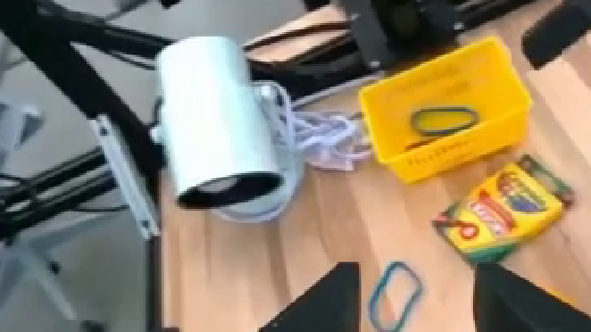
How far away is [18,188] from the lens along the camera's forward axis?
0.834m

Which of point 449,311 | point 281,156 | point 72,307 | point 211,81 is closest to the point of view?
point 449,311

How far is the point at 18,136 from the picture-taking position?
1726mm

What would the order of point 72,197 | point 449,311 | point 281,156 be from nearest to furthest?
point 449,311 → point 281,156 → point 72,197

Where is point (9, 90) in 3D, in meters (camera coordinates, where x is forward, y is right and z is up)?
(3.022, -1.386, 0.368)

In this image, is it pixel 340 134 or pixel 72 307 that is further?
pixel 72 307

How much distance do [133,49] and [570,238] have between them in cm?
48.3

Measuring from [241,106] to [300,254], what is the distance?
0.159 meters

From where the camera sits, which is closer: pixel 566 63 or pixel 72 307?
pixel 566 63

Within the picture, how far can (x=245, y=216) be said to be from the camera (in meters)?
0.645

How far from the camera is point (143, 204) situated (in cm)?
69.8

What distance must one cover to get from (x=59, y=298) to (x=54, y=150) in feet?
2.843

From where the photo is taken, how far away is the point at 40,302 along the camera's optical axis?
1.967 m

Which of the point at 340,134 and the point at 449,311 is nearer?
the point at 449,311

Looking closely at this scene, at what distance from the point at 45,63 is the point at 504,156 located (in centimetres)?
48.5

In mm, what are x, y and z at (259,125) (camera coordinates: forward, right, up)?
(580, -33, 39)

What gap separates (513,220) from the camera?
500 mm

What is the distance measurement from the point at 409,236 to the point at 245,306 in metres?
0.177

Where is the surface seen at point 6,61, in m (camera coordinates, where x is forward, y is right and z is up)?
(3.231, -1.497, 0.542)

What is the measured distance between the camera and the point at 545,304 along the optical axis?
80 millimetres

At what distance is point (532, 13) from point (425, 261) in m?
0.345

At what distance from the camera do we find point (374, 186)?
1.985ft

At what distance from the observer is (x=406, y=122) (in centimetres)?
63.4
